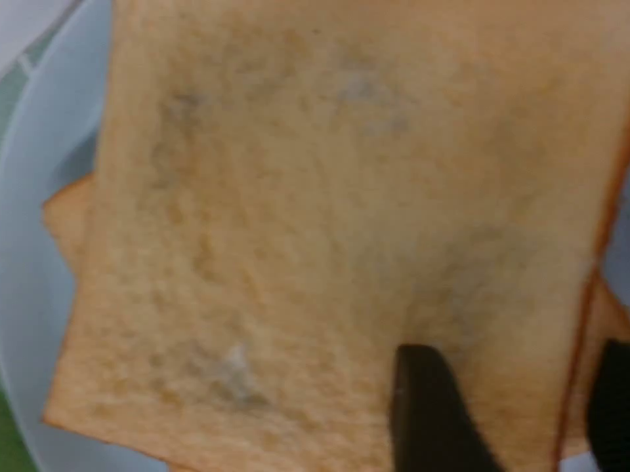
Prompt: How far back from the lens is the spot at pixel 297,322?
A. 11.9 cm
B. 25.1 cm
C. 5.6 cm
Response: A. 11.9 cm

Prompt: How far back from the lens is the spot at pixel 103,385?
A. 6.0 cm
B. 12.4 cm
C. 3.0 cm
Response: B. 12.4 cm

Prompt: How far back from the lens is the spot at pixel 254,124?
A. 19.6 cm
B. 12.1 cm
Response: B. 12.1 cm

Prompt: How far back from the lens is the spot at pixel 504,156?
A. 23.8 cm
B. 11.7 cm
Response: B. 11.7 cm

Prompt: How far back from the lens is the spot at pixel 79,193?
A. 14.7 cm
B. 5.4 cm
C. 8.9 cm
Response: A. 14.7 cm

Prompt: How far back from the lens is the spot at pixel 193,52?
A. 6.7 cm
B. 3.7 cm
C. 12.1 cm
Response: C. 12.1 cm

